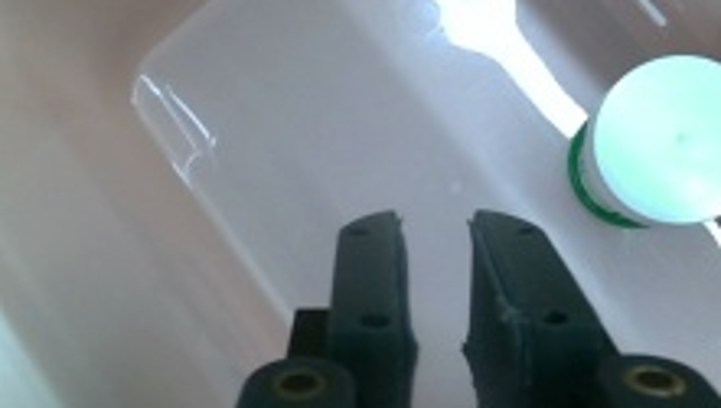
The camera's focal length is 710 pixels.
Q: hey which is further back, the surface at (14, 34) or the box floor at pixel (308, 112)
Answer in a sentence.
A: As for the surface at (14, 34) and the box floor at pixel (308, 112), the farther away is the box floor at pixel (308, 112).
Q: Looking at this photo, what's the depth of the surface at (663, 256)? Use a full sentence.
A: The camera's distance to the surface at (663, 256) comes out to 217 mm.
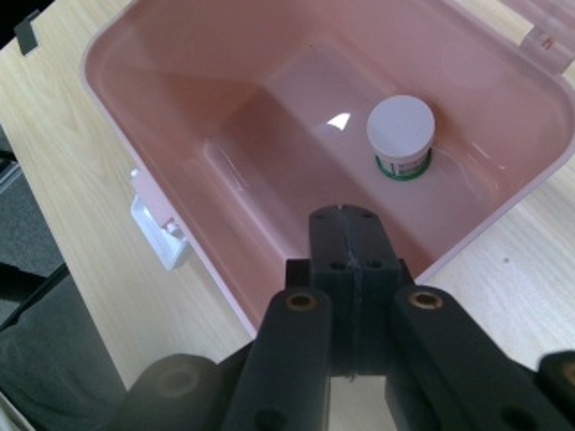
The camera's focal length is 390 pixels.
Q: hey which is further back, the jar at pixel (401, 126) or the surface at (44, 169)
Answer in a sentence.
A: As for the jar at pixel (401, 126) and the surface at (44, 169), the farther away is the surface at (44, 169).
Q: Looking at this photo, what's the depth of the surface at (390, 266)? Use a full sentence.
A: The camera's distance to the surface at (390, 266) comes out to 82 mm.
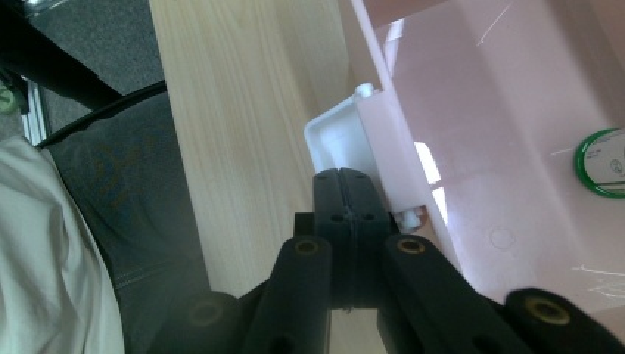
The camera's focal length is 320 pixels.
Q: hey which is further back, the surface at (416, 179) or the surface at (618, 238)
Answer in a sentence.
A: As for the surface at (416, 179) and the surface at (618, 238), the farther away is the surface at (618, 238).
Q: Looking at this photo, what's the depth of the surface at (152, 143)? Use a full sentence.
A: The camera's distance to the surface at (152, 143) comes out to 327 mm.
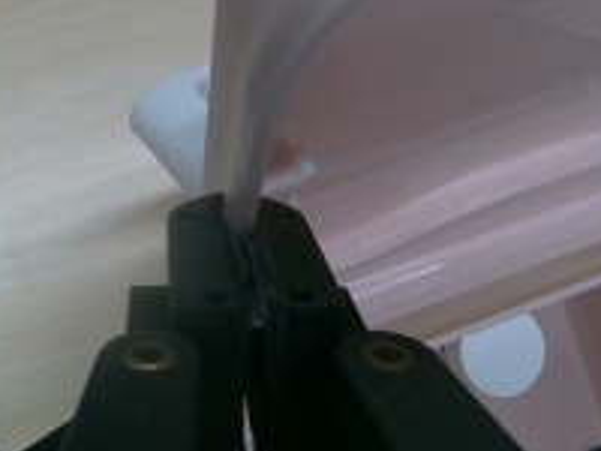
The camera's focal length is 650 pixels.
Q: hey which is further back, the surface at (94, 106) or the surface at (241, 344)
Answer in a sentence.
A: As for the surface at (94, 106) and the surface at (241, 344), the farther away is the surface at (94, 106).
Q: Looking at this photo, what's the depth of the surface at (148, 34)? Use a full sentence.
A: The camera's distance to the surface at (148, 34) comes out to 316 mm.
